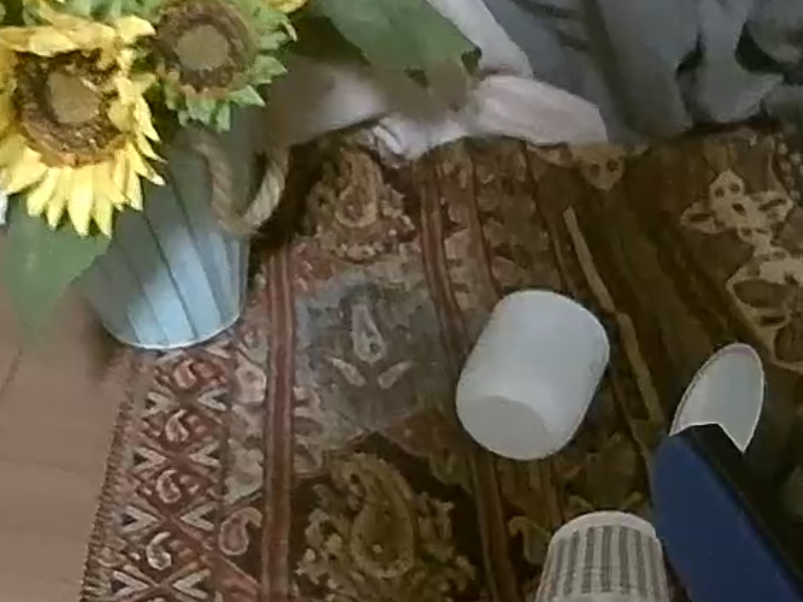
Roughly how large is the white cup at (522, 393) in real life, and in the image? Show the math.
Physical span ≈ 8.5 cm
Edge pixels: (493, 452), (570, 299)
Apparent span = √((570 - 493)² + (452 - 299)²) = 171 px
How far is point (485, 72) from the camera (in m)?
0.62
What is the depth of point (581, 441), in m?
0.42
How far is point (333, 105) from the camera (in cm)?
59.1
